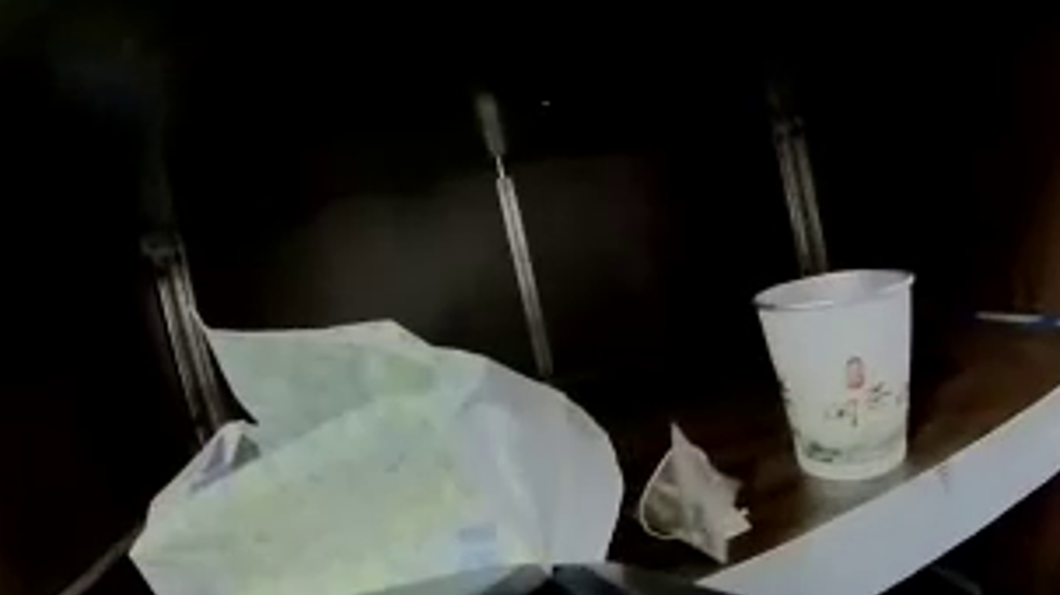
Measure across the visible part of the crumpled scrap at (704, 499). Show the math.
Actual size ≈ 4.1 cm
Edge pixels: (653, 475), (745, 518)
Size in pixels = √((745 − 653)² + (518 − 475)²) = 102 px
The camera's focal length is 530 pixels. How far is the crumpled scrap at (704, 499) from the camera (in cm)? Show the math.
Distance = focal length × actual size / size in pixels = 530 × 4.1 / 102 = 21.3 cm
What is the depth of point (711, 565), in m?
0.171
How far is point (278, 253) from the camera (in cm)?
45.0
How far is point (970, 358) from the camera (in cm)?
29.7
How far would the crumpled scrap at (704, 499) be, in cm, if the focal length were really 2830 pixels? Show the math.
Distance = focal length × actual size / size in pixels = 2830 × 4.1 / 102 = 113.8 cm
